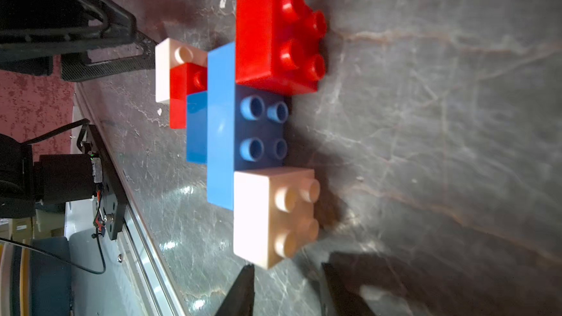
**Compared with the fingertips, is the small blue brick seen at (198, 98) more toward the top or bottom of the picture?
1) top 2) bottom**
1)

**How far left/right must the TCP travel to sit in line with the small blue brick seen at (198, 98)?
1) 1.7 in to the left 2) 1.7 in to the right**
1)

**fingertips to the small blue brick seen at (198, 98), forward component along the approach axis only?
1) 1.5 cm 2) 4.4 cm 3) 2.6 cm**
2)

